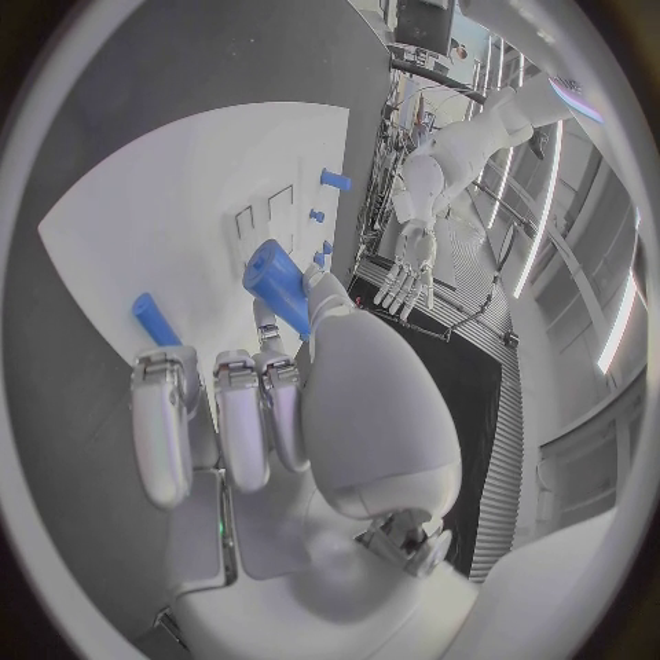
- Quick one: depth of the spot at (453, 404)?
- ~1.046 m
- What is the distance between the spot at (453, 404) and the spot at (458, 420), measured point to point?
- ~0.095 m
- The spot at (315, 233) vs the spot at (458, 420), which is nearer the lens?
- the spot at (315, 233)
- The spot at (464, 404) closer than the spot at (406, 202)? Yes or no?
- no
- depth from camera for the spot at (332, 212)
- ~0.347 m
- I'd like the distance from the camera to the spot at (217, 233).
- ~0.129 m
